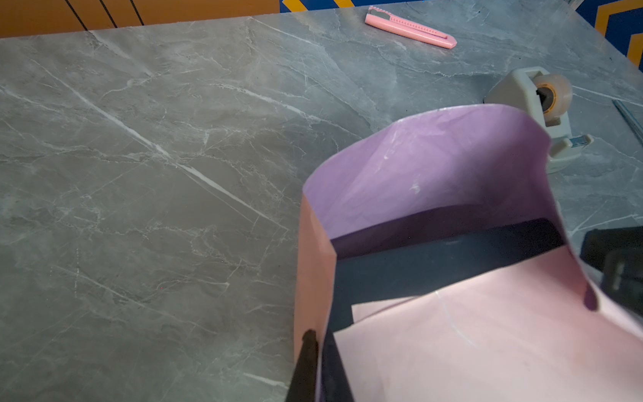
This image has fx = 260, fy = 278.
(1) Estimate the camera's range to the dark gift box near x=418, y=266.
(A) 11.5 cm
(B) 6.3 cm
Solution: (A) 11.5 cm
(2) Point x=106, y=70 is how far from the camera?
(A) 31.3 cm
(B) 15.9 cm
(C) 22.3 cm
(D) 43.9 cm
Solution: (A) 31.3 cm
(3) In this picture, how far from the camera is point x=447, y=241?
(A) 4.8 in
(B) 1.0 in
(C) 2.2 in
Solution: (A) 4.8 in
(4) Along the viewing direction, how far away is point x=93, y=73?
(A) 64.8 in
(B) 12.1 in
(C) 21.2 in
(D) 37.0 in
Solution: (B) 12.1 in
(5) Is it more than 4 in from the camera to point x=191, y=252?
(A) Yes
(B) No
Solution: (A) Yes
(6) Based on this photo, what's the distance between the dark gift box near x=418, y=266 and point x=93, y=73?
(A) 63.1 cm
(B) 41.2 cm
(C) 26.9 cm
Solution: (B) 41.2 cm
